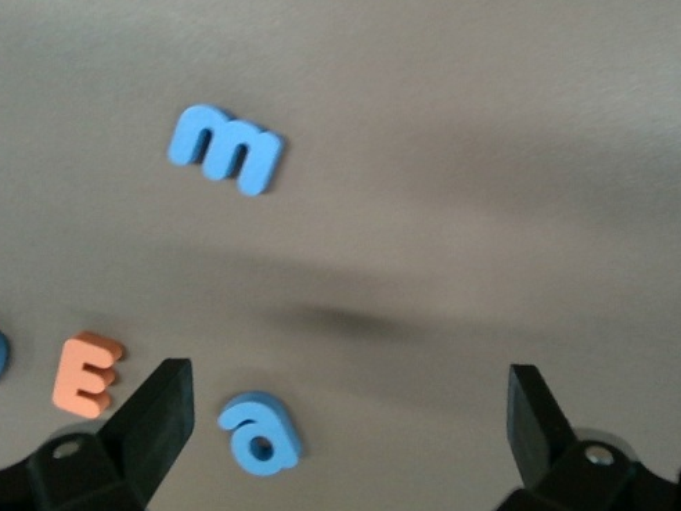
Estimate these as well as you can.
<question>Placing a thin print of this photo face up on a lightbox and looking down, which side would the orange letter at (90, 353) appear on: left or right?
[A] right [B] left</question>
<answer>[B] left</answer>
<question>Could the gripper sweep through the whole right half of the photo and hit the orange letter at (90, 353)?
[A] no [B] yes</question>
<answer>[A] no</answer>
<question>If you swept your eyes down from the top edge of the picture, which of the curled blue letter at (265, 443) or the orange letter at (90, 353) would you come to first?
[A] the curled blue letter [B] the orange letter</question>
<answer>[B] the orange letter</answer>
